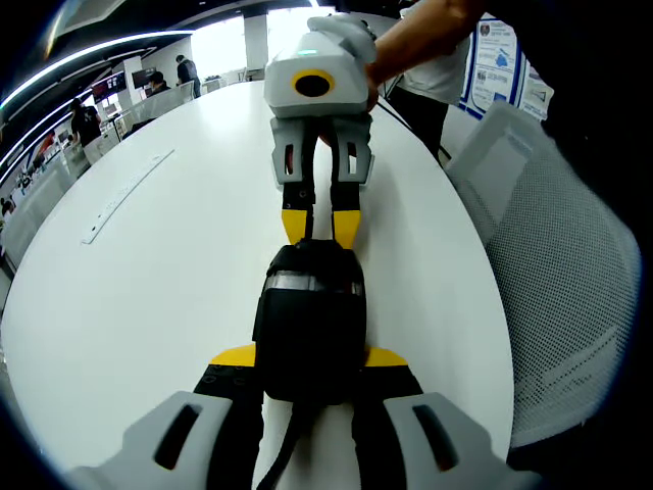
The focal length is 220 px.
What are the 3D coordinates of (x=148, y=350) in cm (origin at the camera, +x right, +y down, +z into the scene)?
(-14.9, 9.3, 12.6)

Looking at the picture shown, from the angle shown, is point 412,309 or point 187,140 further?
point 187,140

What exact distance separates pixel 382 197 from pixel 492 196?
0.21 metres

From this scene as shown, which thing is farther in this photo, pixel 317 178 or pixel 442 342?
pixel 317 178

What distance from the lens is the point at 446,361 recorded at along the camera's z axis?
13.2cm

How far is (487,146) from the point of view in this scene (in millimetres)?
262

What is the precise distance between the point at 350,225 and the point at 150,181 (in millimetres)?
384

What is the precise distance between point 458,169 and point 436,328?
0.31m

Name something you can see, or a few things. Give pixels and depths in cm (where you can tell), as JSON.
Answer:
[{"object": "blue-and-white poster", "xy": [507, 61]}, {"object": "tape measure", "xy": [308, 322], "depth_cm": 7.9}]

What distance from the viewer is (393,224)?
9.14 inches

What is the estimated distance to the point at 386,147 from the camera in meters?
0.37

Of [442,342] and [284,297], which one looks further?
[442,342]

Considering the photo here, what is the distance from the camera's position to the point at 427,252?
206 millimetres

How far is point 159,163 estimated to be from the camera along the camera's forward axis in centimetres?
34.8

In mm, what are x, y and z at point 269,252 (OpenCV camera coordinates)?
(-46, 7, 202)

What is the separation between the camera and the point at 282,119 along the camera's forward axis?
16.5 cm

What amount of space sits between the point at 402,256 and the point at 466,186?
9.61 inches

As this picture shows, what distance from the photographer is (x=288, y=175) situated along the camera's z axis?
6.74 inches
